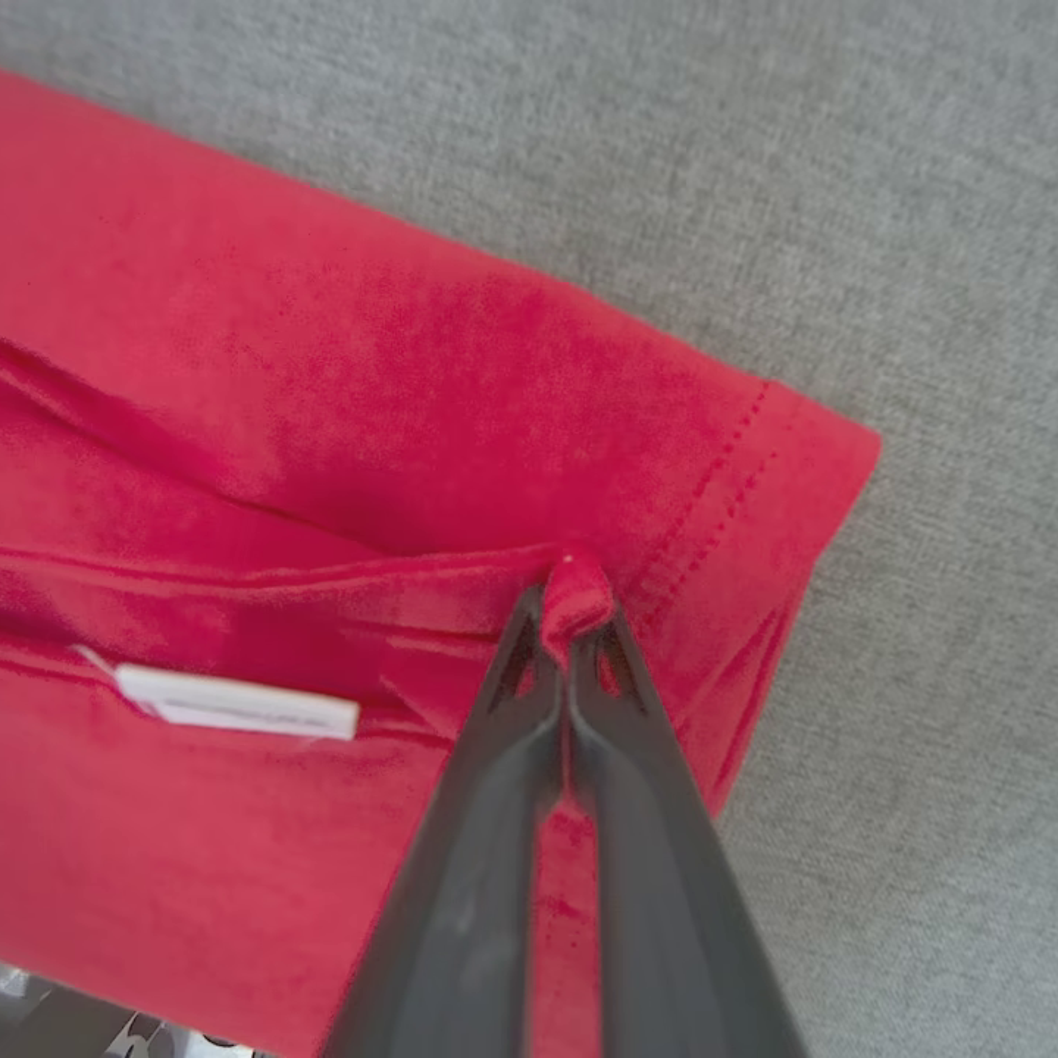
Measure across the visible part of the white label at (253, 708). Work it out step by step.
Physical span ≈ 3.6 cm
Edge pixels: (118, 688), (356, 724)
Span in the image = √((356 − 118)² + (724 − 688)²) = 241 px
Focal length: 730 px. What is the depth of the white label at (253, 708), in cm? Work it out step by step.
Distance from the camera = focal length × physical span / span in the image = 730 × 3.6 / 241 = 10.9 cm
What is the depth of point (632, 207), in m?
0.10
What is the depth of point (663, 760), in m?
0.07
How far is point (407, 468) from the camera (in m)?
0.10
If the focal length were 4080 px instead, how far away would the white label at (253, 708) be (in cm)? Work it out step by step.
Distance from the camera = focal length × physical span / span in the image = 4080 × 3.6 / 241 = 60.9 cm
